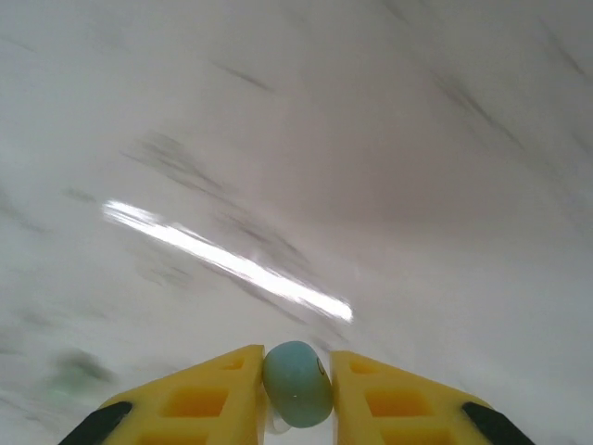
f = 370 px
Q: Distance of the surface at column 546, row 337 relative to the surface at column 55, row 156? A rough figure will do.
A: 19 cm.
Q: Say the depth of the surface at column 546, row 337. A rough figure will do.
A: 14 cm.
Q: What's the camera depth reading for the surface at column 341, row 187? A rough figure will do.
A: 13 cm.
Q: The surface at column 162, row 248 is further than the surface at column 408, row 158 by how much? A rough figure will do.
A: 2 cm.
Q: Please tell me the depth of the surface at column 55, row 156 as seen from the camera. A rough figure will do.
A: 13 cm.
Q: What's the z-distance of the surface at column 247, row 141 from the camera? A rough figure will do.
A: 12 cm.
Q: Depth reading at the surface at column 50, row 201? A rough figure will do.
A: 14 cm.
Q: If you stretched a string from the surface at column 247, row 141 straight to the surface at column 341, row 187, how long would it be? A rough figure will do.
A: 4 cm.
